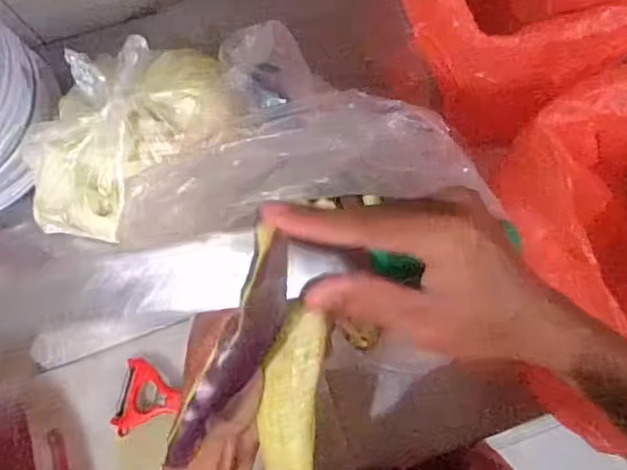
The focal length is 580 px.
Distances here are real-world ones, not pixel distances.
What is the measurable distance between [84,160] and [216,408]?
399 mm

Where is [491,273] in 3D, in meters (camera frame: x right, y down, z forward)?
(0.084, 0.017, 0.270)

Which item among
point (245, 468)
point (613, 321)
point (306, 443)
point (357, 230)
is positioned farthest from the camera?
point (613, 321)

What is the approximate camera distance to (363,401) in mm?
627

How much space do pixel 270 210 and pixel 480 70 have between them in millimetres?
371

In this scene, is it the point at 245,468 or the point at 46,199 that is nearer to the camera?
the point at 245,468

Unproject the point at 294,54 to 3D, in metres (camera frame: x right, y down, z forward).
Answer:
(-0.019, -0.187, 0.582)

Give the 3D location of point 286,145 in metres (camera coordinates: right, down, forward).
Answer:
(-0.022, -0.078, 0.491)

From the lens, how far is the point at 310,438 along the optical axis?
31.4 cm

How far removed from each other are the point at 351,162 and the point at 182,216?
147mm

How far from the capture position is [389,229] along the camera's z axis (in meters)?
0.258

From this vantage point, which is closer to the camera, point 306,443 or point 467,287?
point 467,287

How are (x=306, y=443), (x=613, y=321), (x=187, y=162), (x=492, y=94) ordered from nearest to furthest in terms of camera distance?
(x=306, y=443)
(x=613, y=321)
(x=187, y=162)
(x=492, y=94)

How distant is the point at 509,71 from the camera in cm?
52.4

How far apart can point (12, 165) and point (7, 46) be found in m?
0.121

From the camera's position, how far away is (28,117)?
62.2 centimetres

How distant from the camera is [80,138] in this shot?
1.908 ft

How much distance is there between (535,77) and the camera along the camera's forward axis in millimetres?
513

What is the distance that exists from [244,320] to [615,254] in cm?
52.7

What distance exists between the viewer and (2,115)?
58.9 cm

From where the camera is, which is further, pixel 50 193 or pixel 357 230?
pixel 50 193

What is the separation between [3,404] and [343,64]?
0.562 meters

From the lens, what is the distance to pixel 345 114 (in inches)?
19.08
